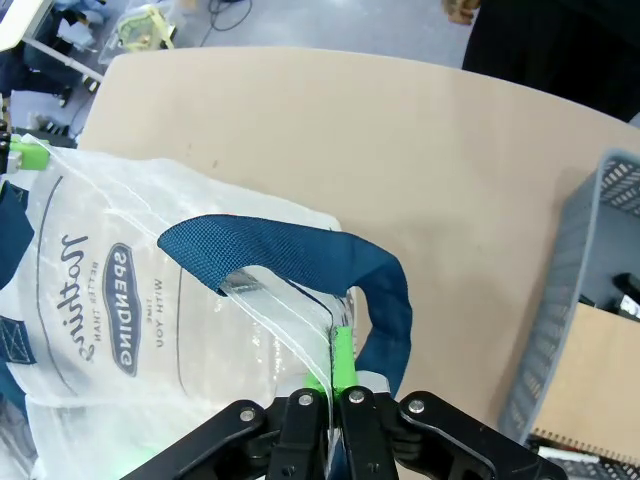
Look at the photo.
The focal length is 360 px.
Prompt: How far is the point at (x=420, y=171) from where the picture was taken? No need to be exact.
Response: 14 inches

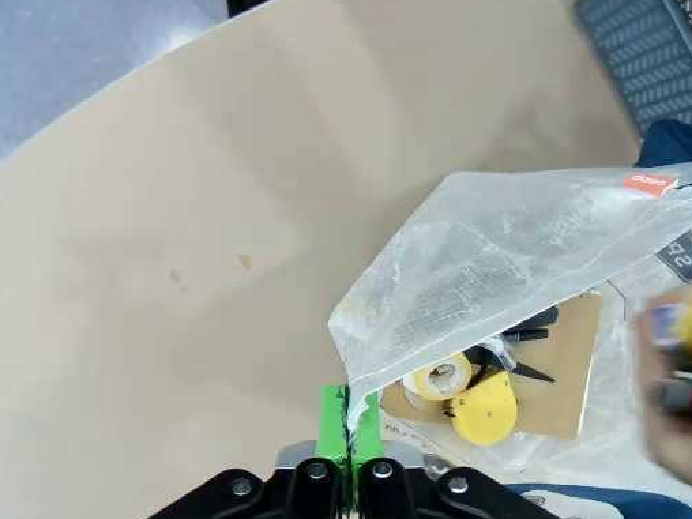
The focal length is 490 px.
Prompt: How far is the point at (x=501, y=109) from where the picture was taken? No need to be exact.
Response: 17 inches

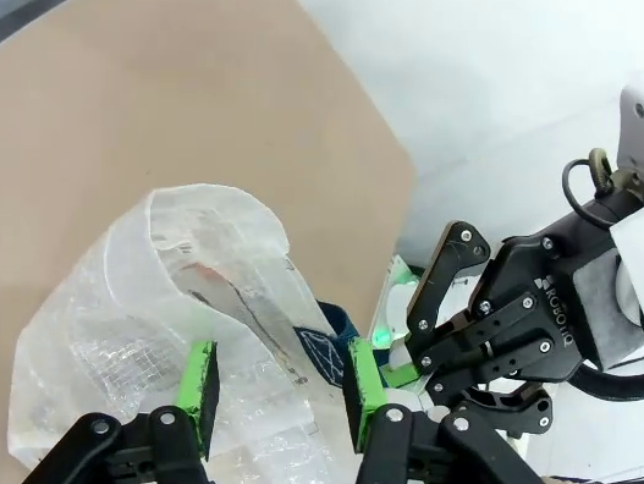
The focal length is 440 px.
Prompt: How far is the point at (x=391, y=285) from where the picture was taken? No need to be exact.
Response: 36 inches

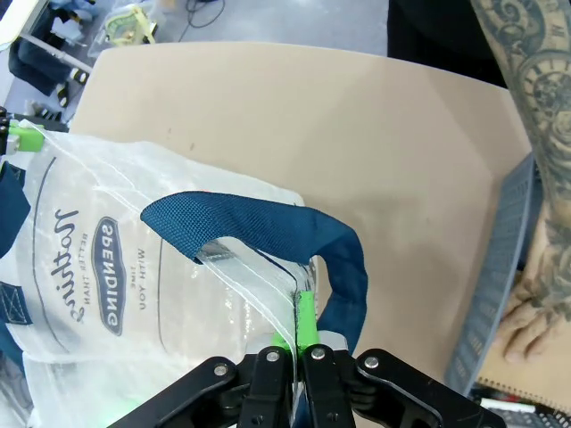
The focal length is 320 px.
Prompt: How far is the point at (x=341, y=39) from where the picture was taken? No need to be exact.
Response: 51 inches

